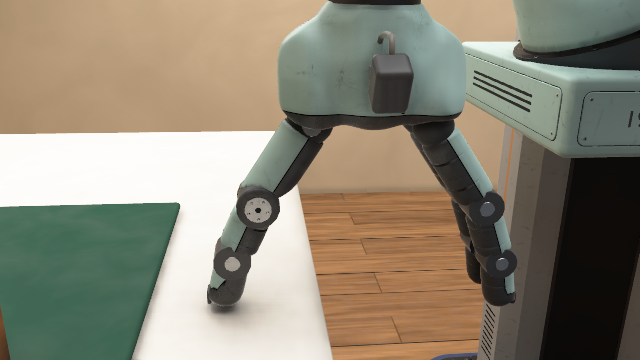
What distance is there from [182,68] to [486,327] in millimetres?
1878

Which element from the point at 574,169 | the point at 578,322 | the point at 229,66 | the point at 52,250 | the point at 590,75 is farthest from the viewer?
the point at 229,66

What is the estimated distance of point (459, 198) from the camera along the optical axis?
364 millimetres

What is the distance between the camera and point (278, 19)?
2.51 m

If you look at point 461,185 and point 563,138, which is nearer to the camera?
point 461,185

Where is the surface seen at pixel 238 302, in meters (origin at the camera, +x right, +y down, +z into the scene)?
(-0.056, 0.084, 0.401)

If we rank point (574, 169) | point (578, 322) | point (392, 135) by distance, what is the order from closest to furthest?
point (574, 169)
point (578, 322)
point (392, 135)

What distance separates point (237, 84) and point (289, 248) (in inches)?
85.78

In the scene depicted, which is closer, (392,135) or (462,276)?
(462,276)

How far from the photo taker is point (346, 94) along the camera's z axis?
1.072ft

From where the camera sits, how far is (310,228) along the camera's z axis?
2.40 m

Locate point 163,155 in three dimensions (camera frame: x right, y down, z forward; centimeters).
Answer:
(-19.3, -3.0, 72.5)

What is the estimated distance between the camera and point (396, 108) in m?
0.28

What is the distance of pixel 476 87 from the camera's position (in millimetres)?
779

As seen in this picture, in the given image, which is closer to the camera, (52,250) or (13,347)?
(13,347)

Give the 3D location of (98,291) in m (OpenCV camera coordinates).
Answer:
(-0.149, 0.075, 0.397)

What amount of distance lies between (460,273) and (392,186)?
0.83 meters

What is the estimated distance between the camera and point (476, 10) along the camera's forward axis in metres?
2.59

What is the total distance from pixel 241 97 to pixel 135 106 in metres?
0.46

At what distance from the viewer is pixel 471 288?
1.95 m

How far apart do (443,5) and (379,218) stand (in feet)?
3.18

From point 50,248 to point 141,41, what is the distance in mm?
2191

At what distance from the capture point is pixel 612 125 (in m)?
0.56
